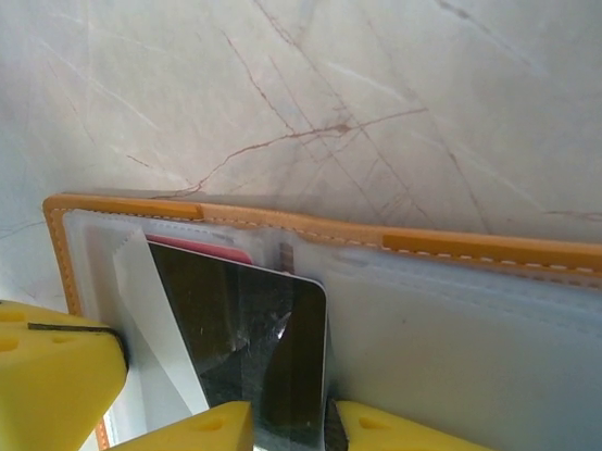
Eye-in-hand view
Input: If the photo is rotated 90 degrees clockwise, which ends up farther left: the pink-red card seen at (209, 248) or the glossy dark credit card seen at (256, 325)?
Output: the glossy dark credit card
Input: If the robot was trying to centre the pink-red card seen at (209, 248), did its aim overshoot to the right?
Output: yes
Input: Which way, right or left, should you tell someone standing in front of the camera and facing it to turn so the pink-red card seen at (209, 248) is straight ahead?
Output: right
